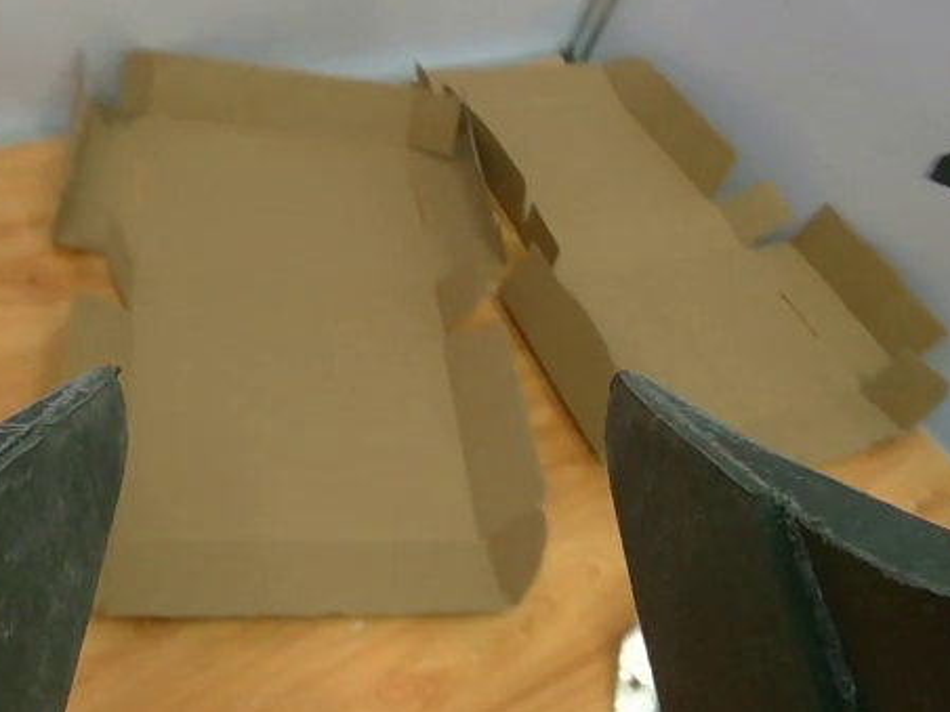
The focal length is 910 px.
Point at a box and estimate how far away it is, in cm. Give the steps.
Pixel: (278, 204)
Edges: (67, 349), (466, 320)
Size in the image = √((466 - 67)² + (349 - 320)²) = 400 px
Actual size ≈ 32.6 cm
Distance = focal length × actual size / size in the image = 910 × 32.6 / 400 = 74.2 cm
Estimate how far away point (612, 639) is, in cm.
62.0
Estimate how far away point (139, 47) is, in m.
0.824
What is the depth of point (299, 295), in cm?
75.3
